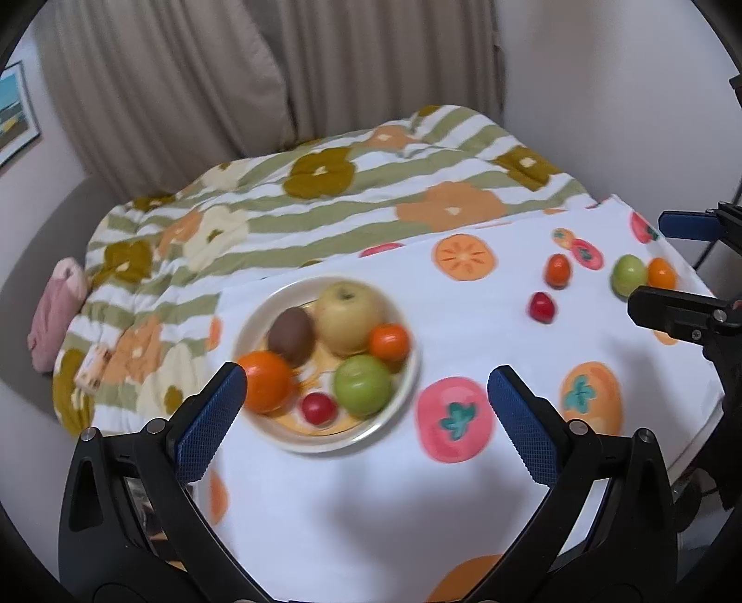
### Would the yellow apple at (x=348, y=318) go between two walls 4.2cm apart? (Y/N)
N

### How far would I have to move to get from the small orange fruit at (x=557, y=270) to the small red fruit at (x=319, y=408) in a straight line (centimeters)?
30.0cm

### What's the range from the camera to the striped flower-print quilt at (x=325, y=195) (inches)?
33.0in

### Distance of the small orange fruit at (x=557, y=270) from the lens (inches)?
11.2in

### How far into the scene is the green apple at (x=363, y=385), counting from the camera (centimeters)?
22.0cm

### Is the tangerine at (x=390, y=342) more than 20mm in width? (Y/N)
Y

